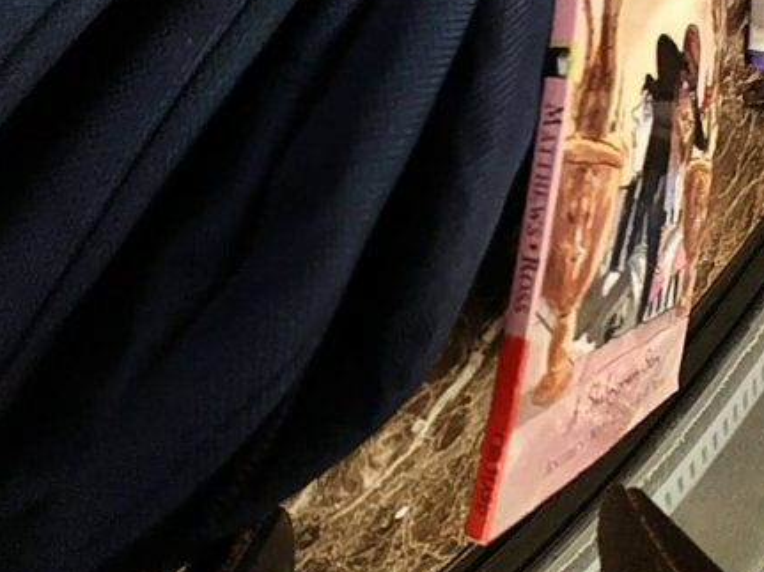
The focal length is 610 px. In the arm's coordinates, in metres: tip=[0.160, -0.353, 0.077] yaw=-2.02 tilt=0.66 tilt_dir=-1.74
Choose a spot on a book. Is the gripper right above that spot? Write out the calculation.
Book: at (619, 190)
Spot straight below the gripper: (407, 488)
Offset right in the image ≈ 0.063 m
Offset up in the image ≈ 0.044 m
Image right, in the arm's axes = (cos(yaw), sin(yaw)) = (cos(-2.02), sin(-2.02)) = (-0.434, -0.901)
Image up, in the arm's axes = (-sin(yaw), cos(yaw)) = (0.901, -0.434)
Move = offset right × image right + offset up × image up = 0.063 × (-0.434, -0.901) + 0.044 × (0.901, -0.434) = (0.012, -0.076) m
Goal = tip + move = (0.160, -0.353) + (0.012, -0.076) = (0.172, -0.429) m
Distance to move = √(0.012² + (-0.076)²) = 0.077 m
Lined up (within 0.02 m)? 0.077 ≥ 0.02, so no
